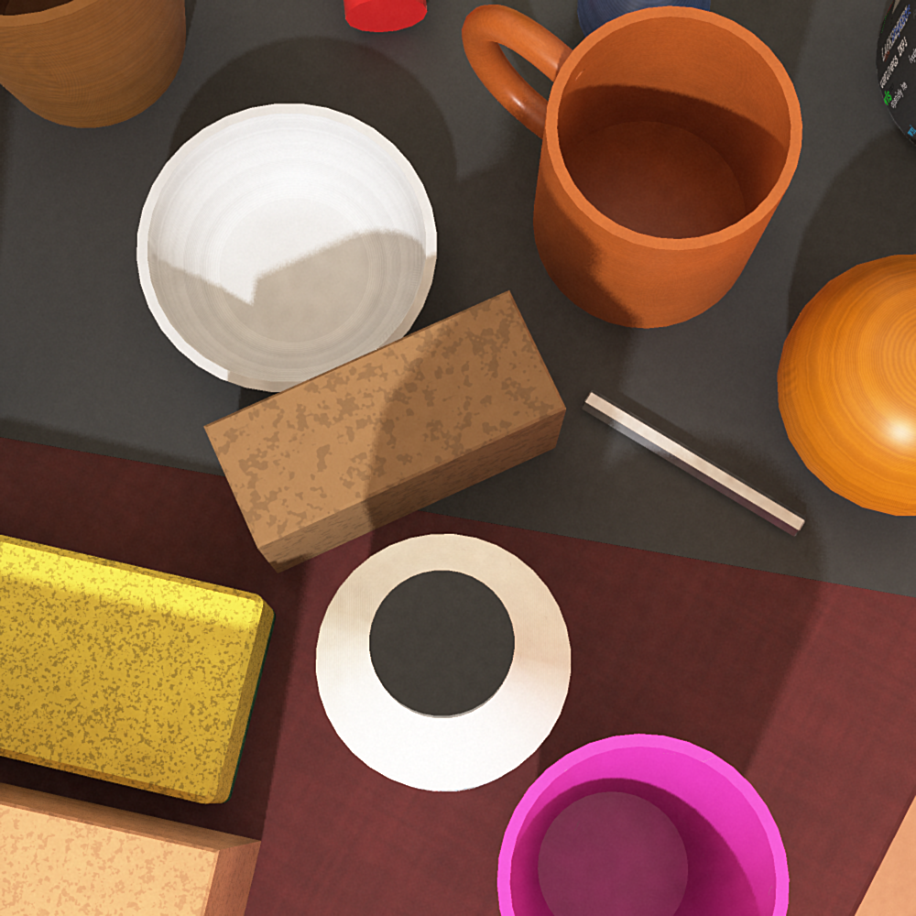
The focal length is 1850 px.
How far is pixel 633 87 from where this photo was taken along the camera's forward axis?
21.24 inches

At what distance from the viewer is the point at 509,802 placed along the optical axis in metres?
0.535

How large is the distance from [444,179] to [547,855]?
0.205 metres

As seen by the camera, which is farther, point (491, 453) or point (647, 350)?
point (647, 350)

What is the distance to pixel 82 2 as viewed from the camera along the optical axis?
1.530 ft

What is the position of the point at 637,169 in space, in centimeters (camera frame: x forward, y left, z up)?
(56.5, -5.5, 8.8)

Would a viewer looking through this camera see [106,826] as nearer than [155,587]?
Yes

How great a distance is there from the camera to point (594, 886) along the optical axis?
52.7 centimetres

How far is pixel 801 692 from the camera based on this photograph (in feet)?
1.774

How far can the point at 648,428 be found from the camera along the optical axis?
0.548 metres

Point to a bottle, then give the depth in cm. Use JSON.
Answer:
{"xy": [443, 661], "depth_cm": 37.9}

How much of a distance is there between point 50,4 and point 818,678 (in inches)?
12.25

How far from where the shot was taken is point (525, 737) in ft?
1.374

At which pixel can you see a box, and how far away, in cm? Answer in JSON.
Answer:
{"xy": [389, 432], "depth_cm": 49.5}

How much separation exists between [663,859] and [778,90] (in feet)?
0.712

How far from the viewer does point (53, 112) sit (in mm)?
555

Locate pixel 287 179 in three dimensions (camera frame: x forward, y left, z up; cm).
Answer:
(56.1, 5.2, 8.4)

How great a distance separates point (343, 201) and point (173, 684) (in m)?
0.157

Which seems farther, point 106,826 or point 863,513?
point 863,513
